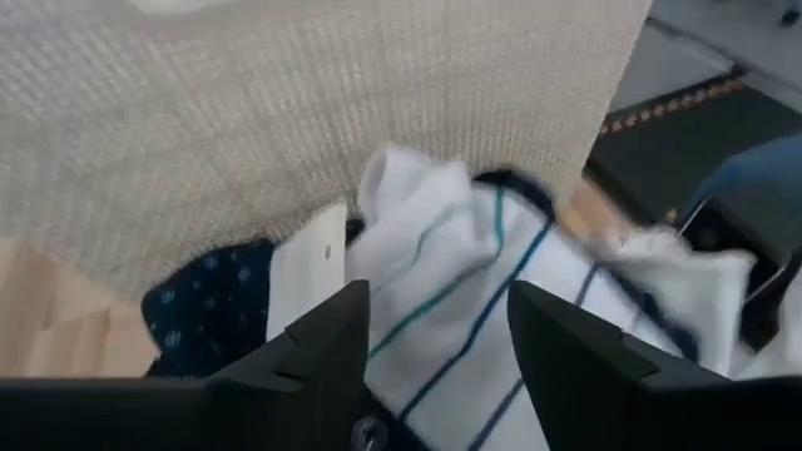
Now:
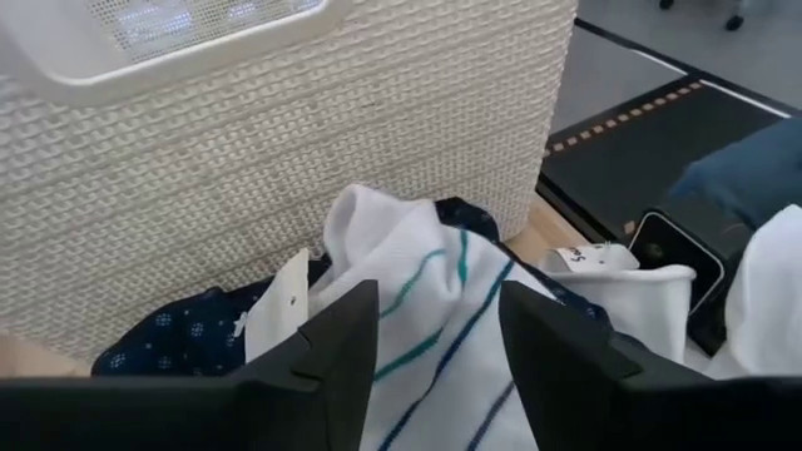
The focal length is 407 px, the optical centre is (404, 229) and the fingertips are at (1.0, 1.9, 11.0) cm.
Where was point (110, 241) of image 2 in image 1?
[165, 176]
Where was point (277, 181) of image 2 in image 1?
[332, 131]
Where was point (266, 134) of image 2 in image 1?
[329, 82]
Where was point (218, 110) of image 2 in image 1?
[286, 51]
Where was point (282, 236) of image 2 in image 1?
[329, 187]
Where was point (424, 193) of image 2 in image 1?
[475, 161]
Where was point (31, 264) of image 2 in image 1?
[88, 193]
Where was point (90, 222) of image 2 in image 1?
[148, 155]
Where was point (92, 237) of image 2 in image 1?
[147, 170]
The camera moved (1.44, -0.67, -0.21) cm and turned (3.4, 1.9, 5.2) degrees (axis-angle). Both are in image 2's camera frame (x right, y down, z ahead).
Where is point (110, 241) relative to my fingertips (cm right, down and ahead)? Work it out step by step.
In image 1: (165, 176)
Lens distortion: small
Corrected for the turn = (165, 176) rotated by (-3.4, -1.9, -5.2) degrees = (145, 222)
Shift in x = 145 - 110 = 35 px
Pixels from centre = 145 - 404 = -259 px
Depth = (focal length * move right - pixels from centre * move ahead) / shift = (407 * 1.44 - (-259) * (-0.21)) / 35 = (586.08 - 54.39) / 35 = 531.69 / 35 = 15.2 cm
Right of the camera = (x - centre x) * depth / focal length = (110 - 404) * 15.2 / 407 = -11.0 cm
Down from the camera = (y - centre y) * depth / focal length = (241 - 229) * 15.2 / 407 = 0.4 cm
Offset = (right, down, depth) - fingertips = (-11.0, 0.4, 15.2) - (1.0, 1.9, 11.0) = (-12.0, -1.5, 4.2) cm
Between the fingers? no
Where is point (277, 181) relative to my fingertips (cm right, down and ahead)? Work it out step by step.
In image 1: (332, 131)
Lens distortion: small
Corrected for the turn = (332, 131) rotated by (-3.4, -1.9, -5.2) degrees = (311, 163)
Shift in x = 311 - 277 = 34 px
Pixels from centre = 311 - 404 = -93 px
Depth = (focal length * move right - pixels from centre * move ahead) / shift = (407 * 1.44 - (-93) * (-0.21)) / 34 = (586.08 - 19.53) / 34 = 566.55 / 34 = 16.7 cm
Right of the camera = (x - centre x) * depth / focal length = (277 - 404) * 16.7 / 407 = -5.2 cm
Down from the camera = (y - centre y) * depth / focal length = (181 - 229) * 16.7 / 407 = -2.0 cm
Offset = (right, down, depth) - fingertips = (-5.2, -2.0, 16.7) - (1.0, 1.9, 11.0) = (-6.2, -3.9, 5.7) cm
Between the fingers? no
